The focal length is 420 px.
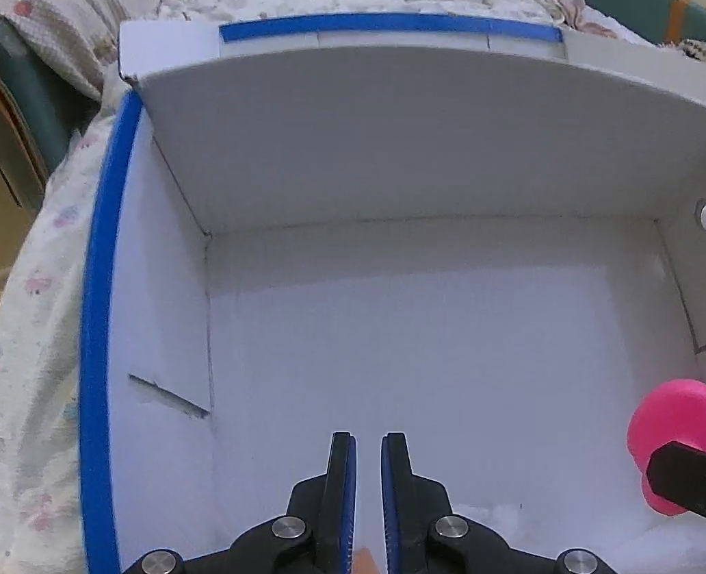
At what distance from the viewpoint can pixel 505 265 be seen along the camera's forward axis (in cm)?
24.4

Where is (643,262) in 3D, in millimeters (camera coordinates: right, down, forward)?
(206, -23, 250)

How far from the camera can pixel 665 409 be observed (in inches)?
4.66

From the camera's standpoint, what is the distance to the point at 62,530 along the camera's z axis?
0.169 m

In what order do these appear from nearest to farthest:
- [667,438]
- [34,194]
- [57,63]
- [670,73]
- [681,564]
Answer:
1. [667,438]
2. [681,564]
3. [670,73]
4. [57,63]
5. [34,194]

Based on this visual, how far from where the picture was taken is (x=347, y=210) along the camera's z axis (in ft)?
0.788

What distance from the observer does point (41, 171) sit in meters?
0.370

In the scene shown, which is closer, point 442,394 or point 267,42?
point 442,394

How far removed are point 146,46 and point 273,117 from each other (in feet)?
0.232

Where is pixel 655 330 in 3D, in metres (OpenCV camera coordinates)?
(0.203, 0.024, 0.230)

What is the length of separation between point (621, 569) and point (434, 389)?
15.8 cm

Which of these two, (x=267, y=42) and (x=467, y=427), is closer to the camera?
(x=467, y=427)

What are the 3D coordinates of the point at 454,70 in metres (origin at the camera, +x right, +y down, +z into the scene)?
(0.040, -0.090, 0.154)

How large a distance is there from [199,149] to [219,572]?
169 millimetres

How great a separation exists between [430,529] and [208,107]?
6.55 inches

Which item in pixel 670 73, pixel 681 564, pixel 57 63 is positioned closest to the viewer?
pixel 681 564

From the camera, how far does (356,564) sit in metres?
0.167

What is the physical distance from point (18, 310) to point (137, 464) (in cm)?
23.1

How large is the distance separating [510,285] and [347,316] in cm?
9.8

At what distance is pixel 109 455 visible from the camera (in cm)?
9.5

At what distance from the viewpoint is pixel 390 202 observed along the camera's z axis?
23.7 cm

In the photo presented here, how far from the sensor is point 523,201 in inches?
9.63

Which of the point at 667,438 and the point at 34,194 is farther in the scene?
the point at 34,194
